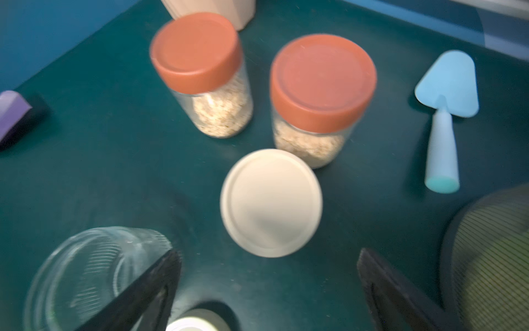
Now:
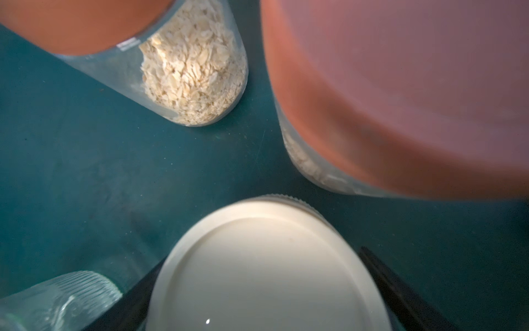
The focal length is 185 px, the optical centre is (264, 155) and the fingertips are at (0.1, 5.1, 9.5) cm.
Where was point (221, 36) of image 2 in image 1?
[243, 90]
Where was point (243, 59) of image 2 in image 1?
[251, 102]
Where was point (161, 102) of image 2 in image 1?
[208, 120]
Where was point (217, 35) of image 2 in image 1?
[241, 90]
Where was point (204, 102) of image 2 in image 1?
[232, 121]
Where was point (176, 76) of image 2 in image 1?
[218, 107]
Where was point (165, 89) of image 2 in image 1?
[212, 113]
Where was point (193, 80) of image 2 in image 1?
[229, 109]
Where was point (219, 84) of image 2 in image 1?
[241, 112]
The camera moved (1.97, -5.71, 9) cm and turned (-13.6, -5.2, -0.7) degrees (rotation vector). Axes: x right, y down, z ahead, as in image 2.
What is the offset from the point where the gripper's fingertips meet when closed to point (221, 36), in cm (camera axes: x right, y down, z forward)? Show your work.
Same point in image 1: (243, 90)
Lens distortion: small
Without the rotation = (243, 90) rotated by (13.6, 5.2, 0.7) degrees = (260, 35)
Shift in x = 260 - 221 = 39 px
Pixels from centre = 260 - 264 = -4 px
Depth = (focal length × move right - pixels from centre × move ahead) / shift = (185 × 1.97 - (-4) × 9) / 39 = (364.45 - (-36)) / 39 = 400.45 / 39 = 10.3 cm
Right of the camera ≈ -2.4 cm
Down from the camera ≈ -6.1 cm
From the fingertips = (right, down, depth) - fingertips = (-2.4, -6.1, 10.3) - (0.1, 5.1, 9.5) = (-2.5, -11.2, 0.8) cm
Between the fingers? no
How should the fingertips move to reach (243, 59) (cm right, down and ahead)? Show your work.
Same point in image 1: (251, 102)
Lens distortion: small
Without the rotation = (251, 102) rotated by (13.6, 5.2, 0.7) degrees = (268, 50)
Shift in x = 268 - 243 = 25 px
Pixels from centre = 268 - 264 = 4 px
Depth = (focal length × move right - pixels from centre × move ahead) / shift = (185 × 1.97 - 4 × 9) / 25 = (364.45 - 36) / 25 = 328.45 / 25 = 13.1 cm
Right of the camera ≈ -1.5 cm
Down from the camera ≈ -6.3 cm
From the fingertips = (right, down, depth) - fingertips = (-1.5, -6.3, 13.1) - (0.1, 5.1, 9.5) = (-1.6, -11.4, 3.6) cm
Between the fingers? no
